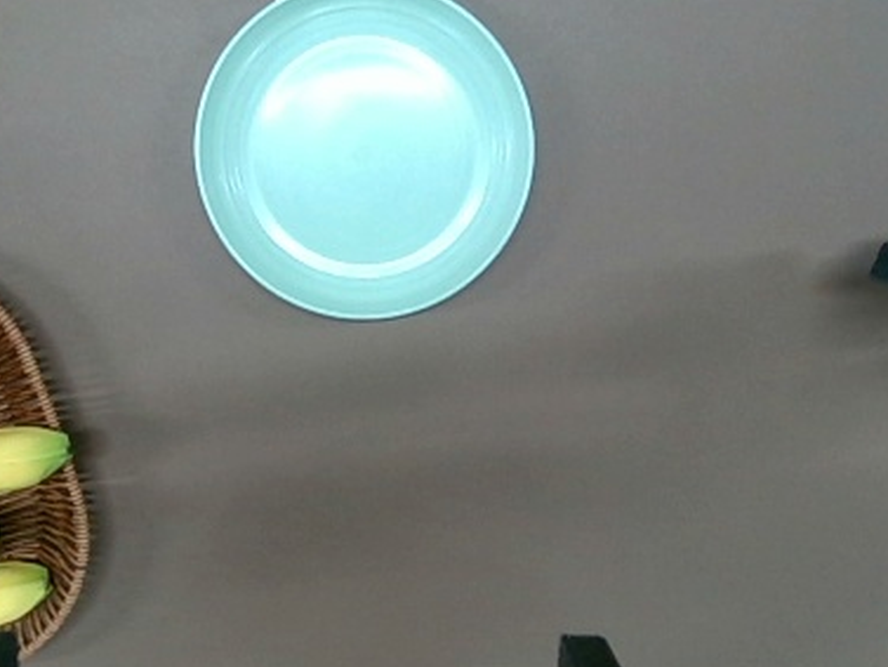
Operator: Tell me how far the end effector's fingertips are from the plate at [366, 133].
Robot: 0.419 m
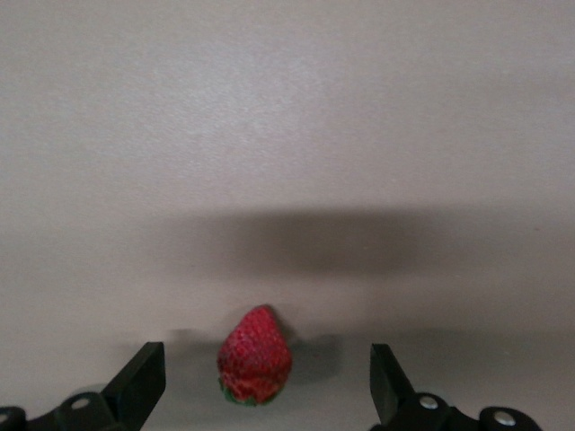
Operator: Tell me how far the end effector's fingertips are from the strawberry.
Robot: 0.024 m
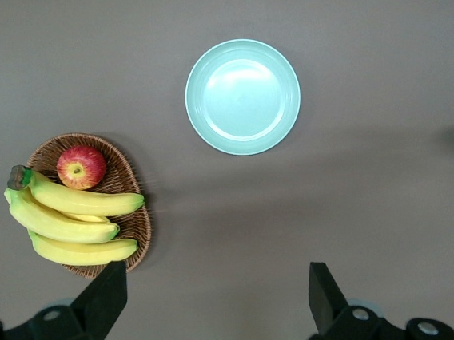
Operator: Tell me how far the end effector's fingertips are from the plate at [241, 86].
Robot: 0.422 m
